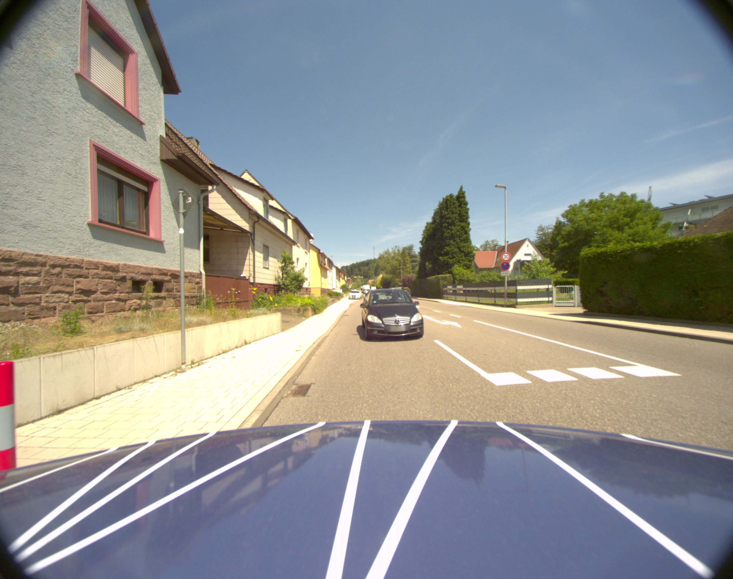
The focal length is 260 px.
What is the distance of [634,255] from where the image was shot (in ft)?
30.3

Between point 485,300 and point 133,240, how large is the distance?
2062 cm

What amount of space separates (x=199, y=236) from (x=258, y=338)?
4398 mm

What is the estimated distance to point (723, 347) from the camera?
5841 mm

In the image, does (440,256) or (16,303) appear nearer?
(16,303)

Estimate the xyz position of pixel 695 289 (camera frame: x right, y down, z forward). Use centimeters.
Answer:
(960, -7, 754)

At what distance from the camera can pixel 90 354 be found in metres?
3.42

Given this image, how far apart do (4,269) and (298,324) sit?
8454 mm

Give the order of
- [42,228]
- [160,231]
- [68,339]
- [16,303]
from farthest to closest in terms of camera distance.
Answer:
[160,231], [42,228], [16,303], [68,339]

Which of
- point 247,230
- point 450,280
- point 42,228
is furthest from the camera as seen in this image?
point 450,280

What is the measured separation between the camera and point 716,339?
255 inches

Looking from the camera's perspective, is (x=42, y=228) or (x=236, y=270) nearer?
(x=42, y=228)

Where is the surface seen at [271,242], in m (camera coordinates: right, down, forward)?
(-6.08, -3.18, 16.31)

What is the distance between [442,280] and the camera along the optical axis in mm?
30609

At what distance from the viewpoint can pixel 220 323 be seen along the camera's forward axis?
6.62 m

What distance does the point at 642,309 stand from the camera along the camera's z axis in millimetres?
9022

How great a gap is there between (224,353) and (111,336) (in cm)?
196

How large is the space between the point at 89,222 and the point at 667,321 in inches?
624

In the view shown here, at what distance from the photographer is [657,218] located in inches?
1560

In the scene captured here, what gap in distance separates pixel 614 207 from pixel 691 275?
47.1 metres

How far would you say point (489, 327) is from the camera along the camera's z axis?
10122 millimetres

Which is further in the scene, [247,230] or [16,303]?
[247,230]

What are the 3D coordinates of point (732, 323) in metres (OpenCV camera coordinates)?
(9.75, 0.84, 6.89)
